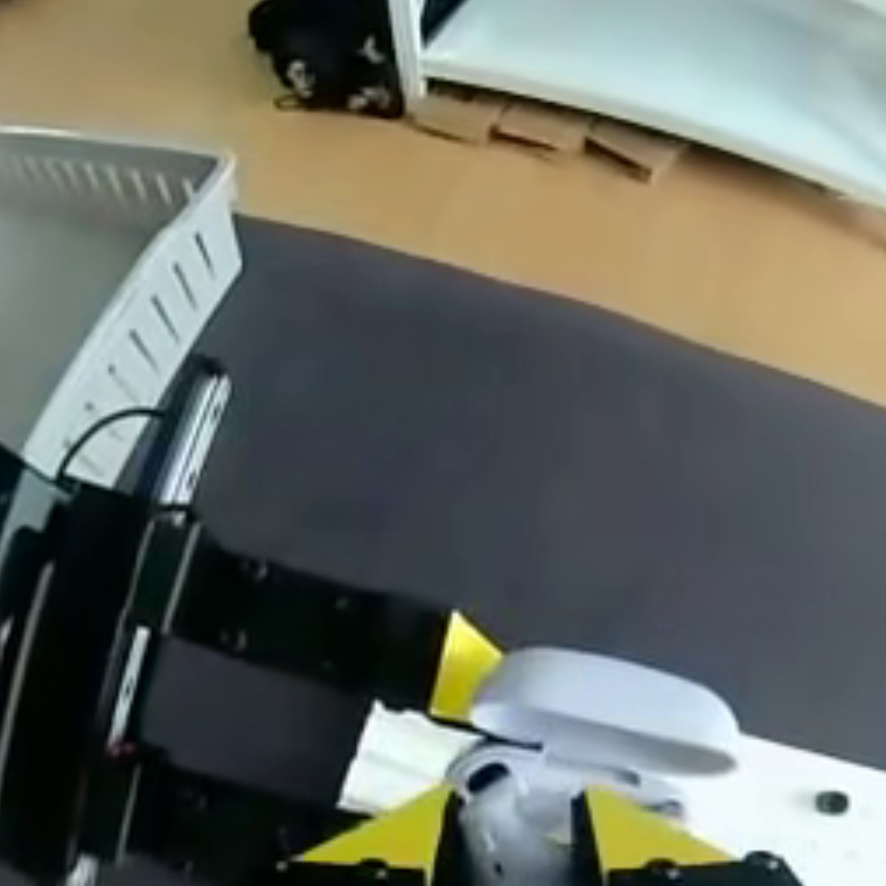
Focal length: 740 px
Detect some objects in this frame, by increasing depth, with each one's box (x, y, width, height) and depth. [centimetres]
- cardboard box: [585, 119, 98, 63]; 135.8 cm
- cardboard box: [494, 98, 94, 60]; 136.2 cm
- cardboard box: [413, 88, 95, 56]; 137.4 cm

